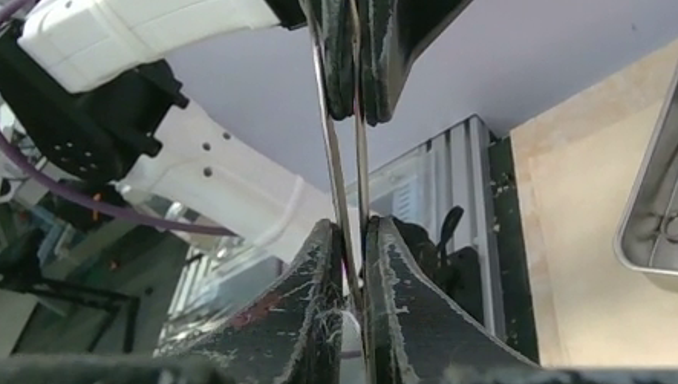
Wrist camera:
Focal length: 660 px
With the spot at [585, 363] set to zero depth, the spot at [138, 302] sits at 2.684 m.
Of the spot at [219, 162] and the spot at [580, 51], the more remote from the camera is the spot at [580, 51].
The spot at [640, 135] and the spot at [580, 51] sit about 0.173 m from each other.
